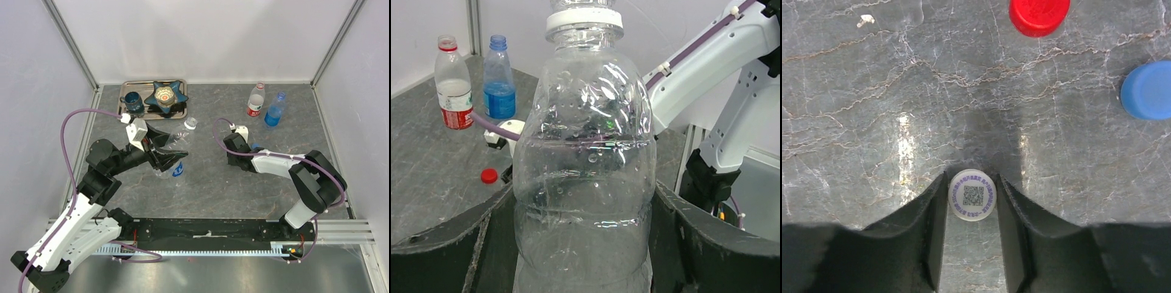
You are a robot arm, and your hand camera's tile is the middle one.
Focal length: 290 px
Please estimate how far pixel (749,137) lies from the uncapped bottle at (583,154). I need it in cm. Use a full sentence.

The segment joining pixel (749,137) and the uncapped bottle at (583,154) has a length of 44.8 cm.

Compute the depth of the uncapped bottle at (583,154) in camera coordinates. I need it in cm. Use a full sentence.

From where the picture was taken, the uncapped bottle at (583,154) is about 9.6 cm away.

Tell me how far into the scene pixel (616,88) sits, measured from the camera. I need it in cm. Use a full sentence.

Along the camera's viewing axis, pixel (616,88) is 10.4 cm out.

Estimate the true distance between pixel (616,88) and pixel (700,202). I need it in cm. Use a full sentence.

The Euclidean distance from pixel (616,88) to pixel (700,202) measures 52.2 cm.

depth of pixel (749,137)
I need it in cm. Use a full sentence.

The z-distance from the camera to pixel (749,137) is 45.9 cm.

